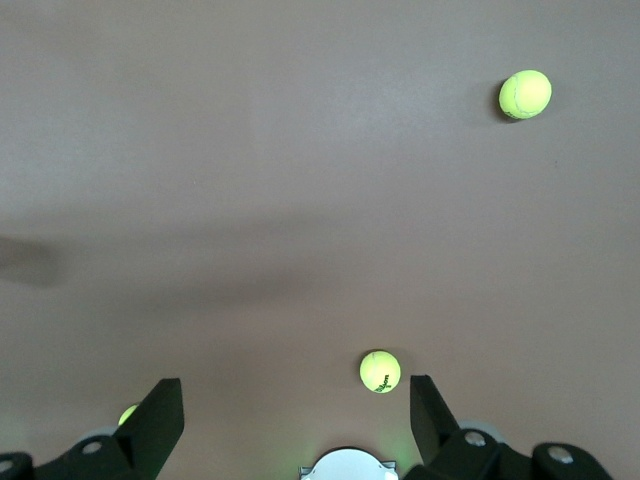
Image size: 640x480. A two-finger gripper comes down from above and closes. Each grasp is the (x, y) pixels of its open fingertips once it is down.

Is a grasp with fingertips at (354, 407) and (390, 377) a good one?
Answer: No

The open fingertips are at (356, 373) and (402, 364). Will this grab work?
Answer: Yes

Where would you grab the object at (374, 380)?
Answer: [[354, 373], [404, 364]]

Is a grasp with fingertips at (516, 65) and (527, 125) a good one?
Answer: Yes

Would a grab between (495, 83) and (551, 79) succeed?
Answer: Yes

